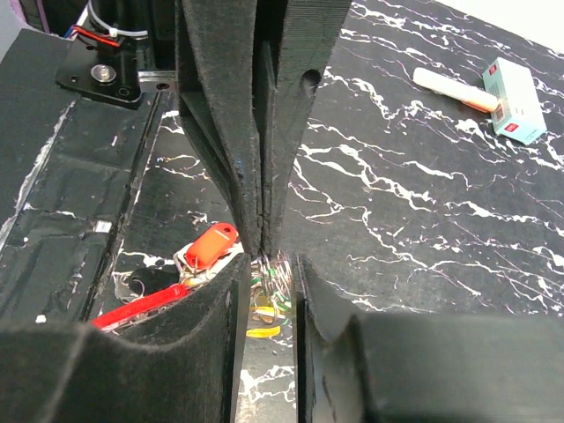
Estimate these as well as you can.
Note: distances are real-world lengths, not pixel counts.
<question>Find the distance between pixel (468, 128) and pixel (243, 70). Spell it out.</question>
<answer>forty-three centimetres</answer>
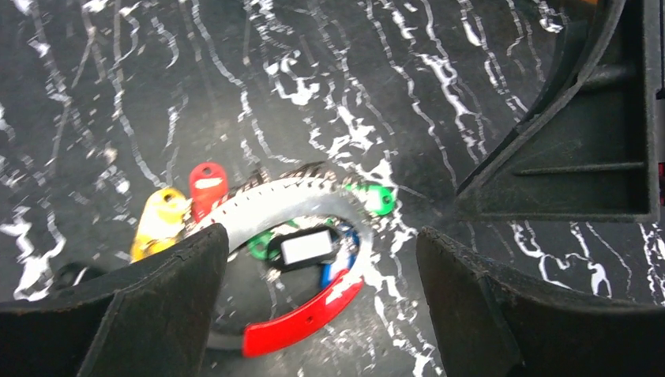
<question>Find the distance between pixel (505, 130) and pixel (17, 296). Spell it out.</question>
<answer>thirty-six centimetres</answer>
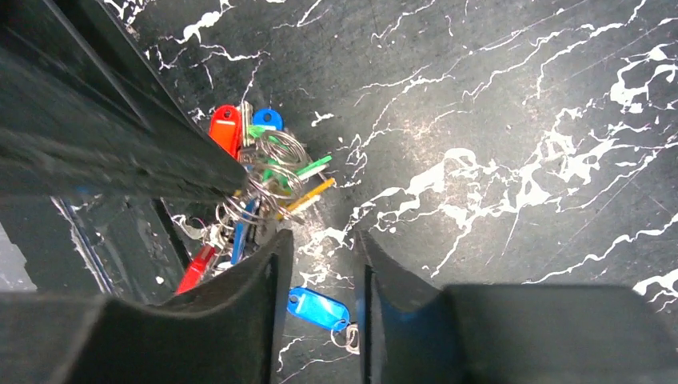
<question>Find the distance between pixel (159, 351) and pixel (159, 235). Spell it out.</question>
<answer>twenty-four centimetres</answer>
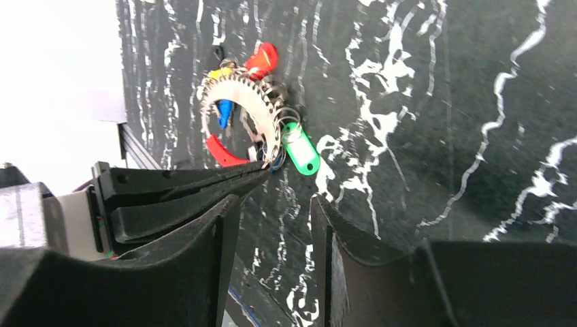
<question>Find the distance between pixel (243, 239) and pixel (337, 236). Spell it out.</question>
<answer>thirty centimetres</answer>
